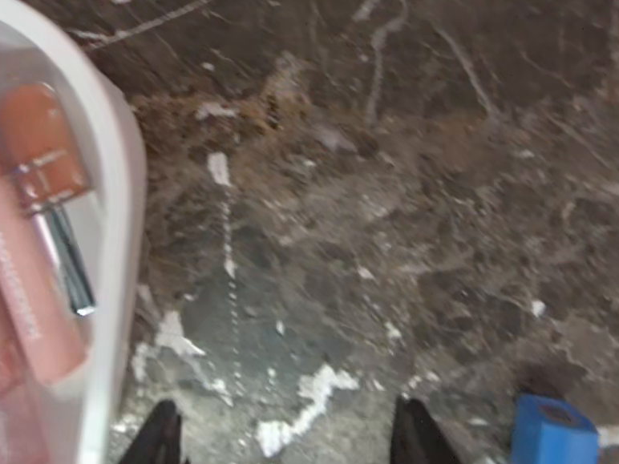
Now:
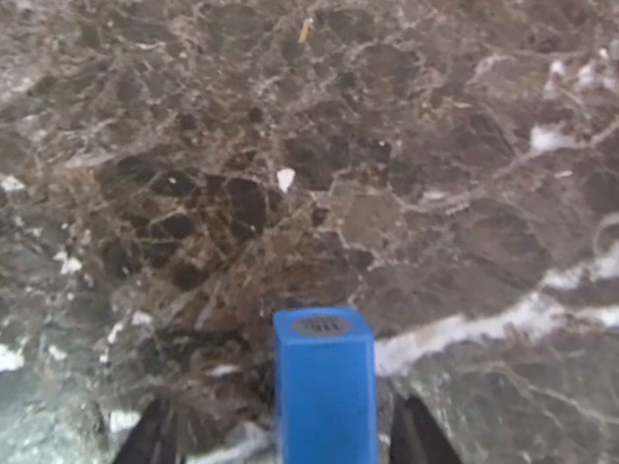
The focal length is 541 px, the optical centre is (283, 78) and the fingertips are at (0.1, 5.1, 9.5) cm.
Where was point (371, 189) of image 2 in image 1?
[594, 327]
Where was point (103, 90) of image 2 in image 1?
[429, 225]
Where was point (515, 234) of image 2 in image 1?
out of view
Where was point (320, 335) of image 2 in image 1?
[560, 423]
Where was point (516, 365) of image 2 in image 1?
out of view
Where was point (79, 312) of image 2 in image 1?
[395, 364]
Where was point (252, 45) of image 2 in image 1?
[530, 213]
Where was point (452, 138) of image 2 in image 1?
out of view
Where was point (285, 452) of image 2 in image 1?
out of view
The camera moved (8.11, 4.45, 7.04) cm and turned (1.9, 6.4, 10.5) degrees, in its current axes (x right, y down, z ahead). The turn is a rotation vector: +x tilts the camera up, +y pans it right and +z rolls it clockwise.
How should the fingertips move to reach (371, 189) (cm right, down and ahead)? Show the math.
Match in image 1: (594, 327)
Lens distortion: small
With the camera's turn undone = (594, 327) rotated by (-1.9, -6.4, -10.5) degrees = (561, 280)
Shift in x = 561 - 371 = 190 px
Pixels from centre = 561 - 283 = 278 px
Depth = (focal length * move right - pixels from centre * move ahead) / shift = (541 * 8.11 - 278 * 7.04) / 190 = (4387.51 - 1957.12) / 190 = 2430.39 / 190 = 12.8 cm
Right of the camera ≈ 2.1 cm
Down from the camera ≈ 2.4 cm
From the fingertips = (right, down, depth) - fingertips = (2.1, 2.4, 12.8) - (0.1, 5.1, 9.5) = (2.0, -2.7, 3.3) cm
Between the fingers? no
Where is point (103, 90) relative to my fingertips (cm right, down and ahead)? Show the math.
Match in image 1: (429, 225)
Lens distortion: small
With the camera's turn undone = (429, 225) rotated by (-1.9, -6.4, -10.5) degrees = (392, 217)
Shift in x = 392 - 103 = 289 px
Pixels from centre = 392 - 283 = 109 px
Depth = (focal length * move right - pixels from centre * move ahead) / shift = (541 * 8.11 - 109 * 7.04) / 289 = (4387.51 - 767.36) / 289 = 3620.15 / 289 = 12.5 cm
Right of the camera = (x - centre x) * depth / focal length = (103 - 283) * 12.5 / 541 = -4.2 cm
Down from the camera = (y - centre y) * depth / focal length = (90 - 78) * 12.5 / 541 = 0.3 cm
From the fingertips = (right, down, depth) - fingertips = (-4.2, 0.3, 12.5) - (0.1, 5.1, 9.5) = (-4.3, -4.8, 3.0) cm
Between the fingers? no
